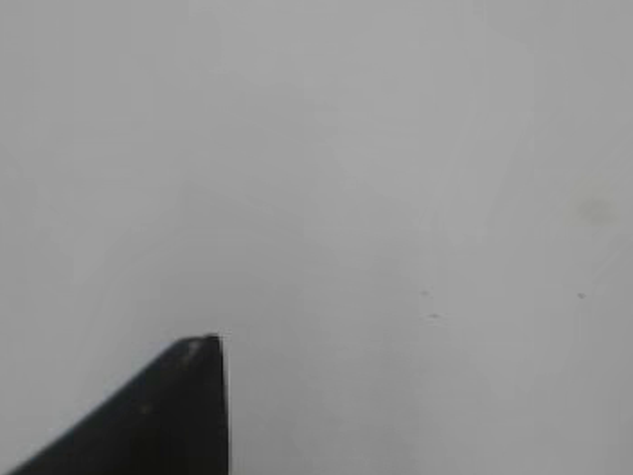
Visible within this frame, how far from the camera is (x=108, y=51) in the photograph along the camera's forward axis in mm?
361

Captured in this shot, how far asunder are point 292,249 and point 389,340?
4.8 centimetres

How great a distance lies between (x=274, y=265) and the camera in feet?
0.992

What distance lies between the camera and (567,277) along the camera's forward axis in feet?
0.947

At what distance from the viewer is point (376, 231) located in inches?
12.03

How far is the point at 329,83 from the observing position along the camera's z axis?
34.2cm

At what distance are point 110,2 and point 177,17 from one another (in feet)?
0.098

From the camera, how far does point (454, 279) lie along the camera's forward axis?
0.293 m

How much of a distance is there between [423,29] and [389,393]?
15.6cm

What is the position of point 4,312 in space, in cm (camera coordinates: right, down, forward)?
(-9.9, 2.3, 30.2)

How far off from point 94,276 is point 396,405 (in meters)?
0.110

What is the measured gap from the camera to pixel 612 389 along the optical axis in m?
0.267

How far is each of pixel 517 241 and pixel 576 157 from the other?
43 mm

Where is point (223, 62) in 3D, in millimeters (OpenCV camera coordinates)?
(-37, -70, 353)

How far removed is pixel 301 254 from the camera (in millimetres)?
303

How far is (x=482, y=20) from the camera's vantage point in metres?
0.354

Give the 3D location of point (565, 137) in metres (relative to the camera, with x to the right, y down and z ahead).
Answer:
(0.092, -0.037, 0.319)

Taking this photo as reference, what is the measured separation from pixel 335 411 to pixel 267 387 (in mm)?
23
